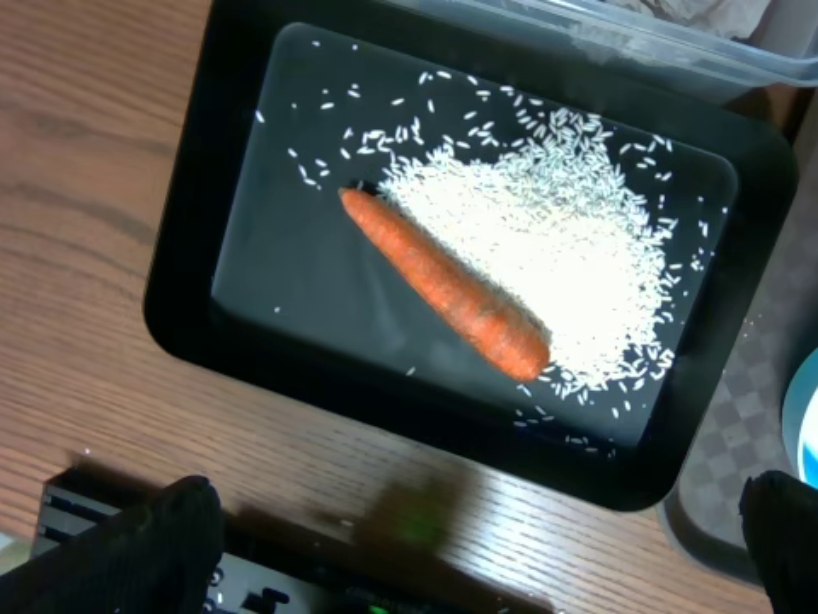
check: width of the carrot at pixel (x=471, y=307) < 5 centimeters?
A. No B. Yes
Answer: B
